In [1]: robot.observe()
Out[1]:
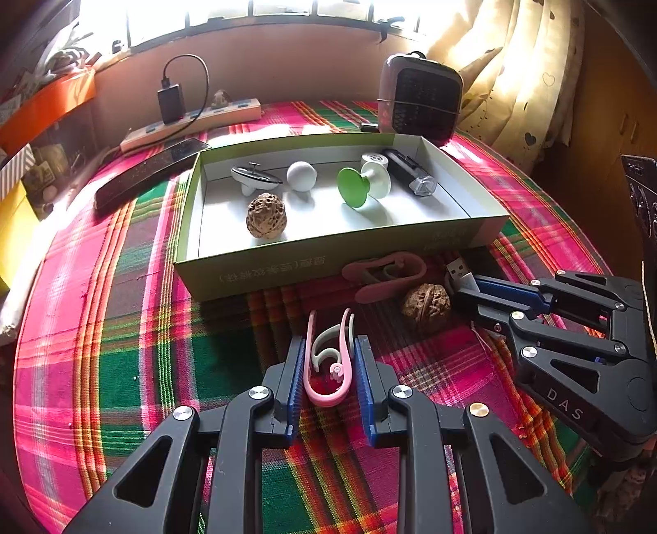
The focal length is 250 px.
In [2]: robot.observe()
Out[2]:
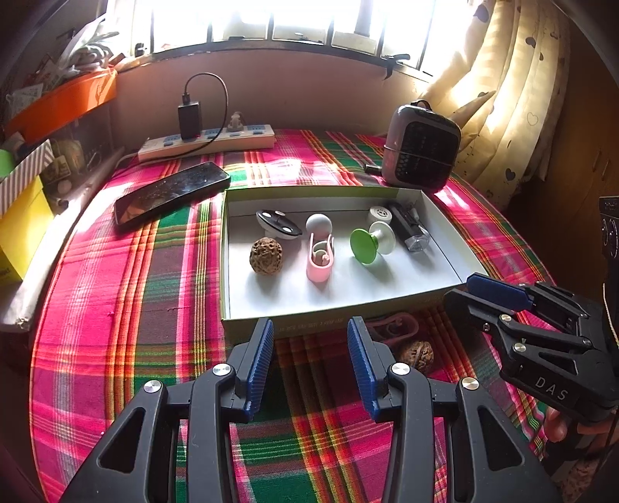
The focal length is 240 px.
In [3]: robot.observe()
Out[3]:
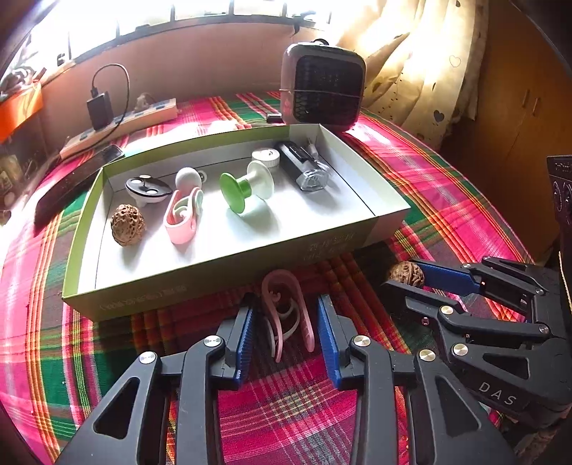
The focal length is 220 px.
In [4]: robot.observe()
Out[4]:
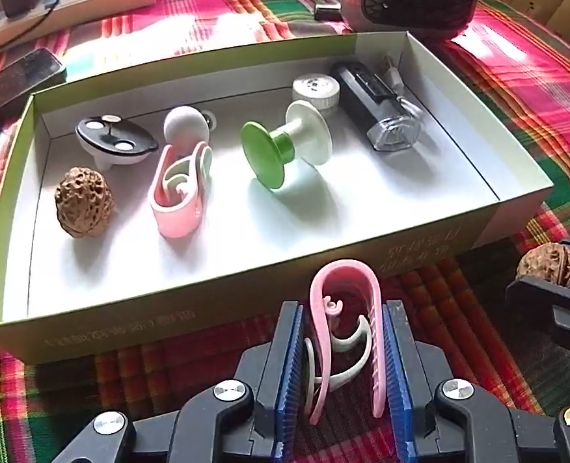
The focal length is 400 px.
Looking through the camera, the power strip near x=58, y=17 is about 314 mm away.
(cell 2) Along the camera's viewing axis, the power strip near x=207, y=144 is 344 mm out.
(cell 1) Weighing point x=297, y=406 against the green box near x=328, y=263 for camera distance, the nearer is point x=297, y=406.
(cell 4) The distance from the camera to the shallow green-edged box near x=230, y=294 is 133 mm.
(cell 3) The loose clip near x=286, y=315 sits 114 mm from the camera.
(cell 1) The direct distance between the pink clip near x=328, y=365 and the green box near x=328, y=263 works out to 58 mm.
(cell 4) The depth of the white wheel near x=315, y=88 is 212 mm.
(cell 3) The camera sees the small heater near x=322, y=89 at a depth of 235 mm.
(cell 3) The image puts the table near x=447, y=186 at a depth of 251 mm.
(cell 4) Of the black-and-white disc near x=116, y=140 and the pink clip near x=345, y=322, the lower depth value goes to the pink clip.
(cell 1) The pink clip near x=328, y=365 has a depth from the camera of 117 mm.
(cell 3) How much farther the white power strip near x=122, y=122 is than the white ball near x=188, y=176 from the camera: 102 mm.
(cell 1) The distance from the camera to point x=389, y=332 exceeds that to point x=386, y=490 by 52 mm.
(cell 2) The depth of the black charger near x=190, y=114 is 314 mm.
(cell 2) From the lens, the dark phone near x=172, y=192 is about 254 mm away.
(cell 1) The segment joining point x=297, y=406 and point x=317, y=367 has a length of 33 mm.
